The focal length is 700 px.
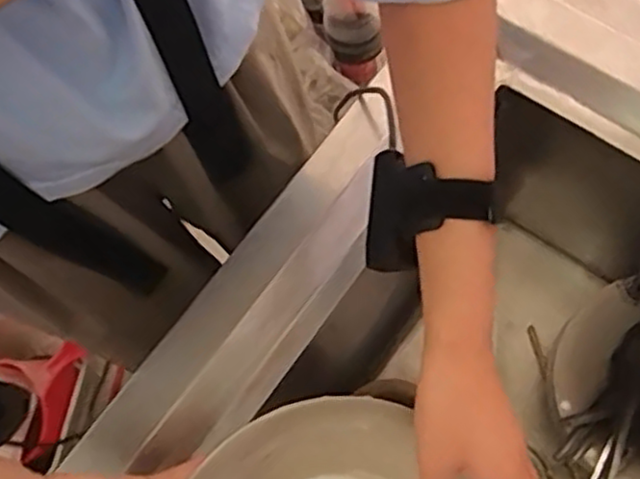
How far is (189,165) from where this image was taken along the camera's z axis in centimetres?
60.2

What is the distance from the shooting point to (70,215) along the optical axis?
577 mm

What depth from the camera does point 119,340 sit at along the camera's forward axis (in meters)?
0.688

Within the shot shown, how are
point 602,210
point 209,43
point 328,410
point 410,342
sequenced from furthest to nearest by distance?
point 410,342 > point 602,210 > point 209,43 > point 328,410

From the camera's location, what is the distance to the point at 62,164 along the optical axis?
0.507 m

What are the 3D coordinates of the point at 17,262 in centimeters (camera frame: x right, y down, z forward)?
(-22.7, 1.9, 57.8)

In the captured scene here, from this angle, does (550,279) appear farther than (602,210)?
Yes

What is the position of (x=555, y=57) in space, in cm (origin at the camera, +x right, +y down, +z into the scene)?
(19.8, -15.2, 56.9)

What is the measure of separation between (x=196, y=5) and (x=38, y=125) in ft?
0.425

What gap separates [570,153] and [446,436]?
36.8 centimetres

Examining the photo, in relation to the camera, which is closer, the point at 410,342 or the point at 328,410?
the point at 328,410

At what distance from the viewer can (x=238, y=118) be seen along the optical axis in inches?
23.03

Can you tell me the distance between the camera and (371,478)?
0.450m

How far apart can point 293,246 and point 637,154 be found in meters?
0.285

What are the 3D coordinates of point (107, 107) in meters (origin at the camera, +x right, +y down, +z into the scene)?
(-0.134, -0.085, 0.484)

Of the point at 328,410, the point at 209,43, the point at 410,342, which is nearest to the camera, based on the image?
the point at 328,410

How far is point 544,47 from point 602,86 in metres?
0.059

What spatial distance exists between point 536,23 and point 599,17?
0.054 metres

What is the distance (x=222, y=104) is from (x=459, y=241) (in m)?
0.276

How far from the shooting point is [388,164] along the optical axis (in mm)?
420

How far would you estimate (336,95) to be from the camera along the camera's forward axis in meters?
1.222

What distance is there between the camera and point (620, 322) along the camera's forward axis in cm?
62.3
